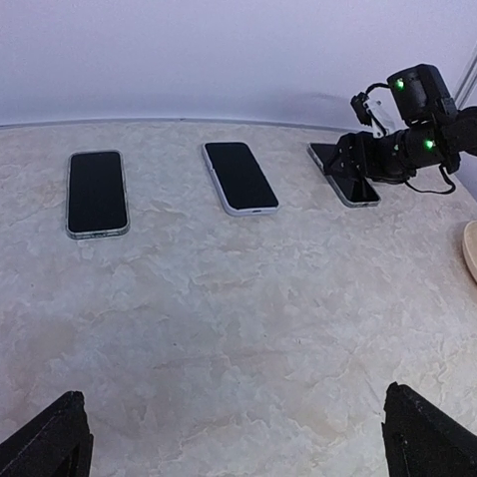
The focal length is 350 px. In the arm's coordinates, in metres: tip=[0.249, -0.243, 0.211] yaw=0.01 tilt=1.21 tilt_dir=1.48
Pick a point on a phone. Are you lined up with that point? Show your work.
Phone: pixel (242, 187)
Going straight down, the gripper lands at: (176, 468)
Gap right in the image ~ 0.063 m
Gap up in the image ~ 0.340 m
Image right, in the arm's axes = (cos(yaw), sin(yaw)) = (cos(0.01), sin(0.01)) = (1.000, 0.010)
Image up, in the arm's axes = (-sin(yaw), cos(yaw)) = (-0.010, 1.000)
Move = gap right * image right + gap up * image up = 0.063 * (1.000, 0.010) + 0.340 * (-0.010, 1.000) = (0.060, 0.341) m
New position = tip + move = (0.249, -0.243) + (0.060, 0.341) = (0.309, 0.098) m
Length of the move = sqrt(0.060**2 + 0.341**2) = 0.346 m
Lined up (within 0.02 m)? 0.346 >= 0.02, so no
